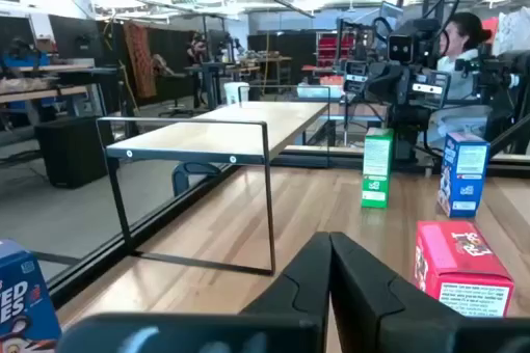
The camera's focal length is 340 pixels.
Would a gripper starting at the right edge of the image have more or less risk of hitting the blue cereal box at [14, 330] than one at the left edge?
less

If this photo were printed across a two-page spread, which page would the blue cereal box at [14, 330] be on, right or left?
left

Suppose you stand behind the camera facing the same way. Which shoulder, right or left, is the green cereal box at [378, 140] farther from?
left

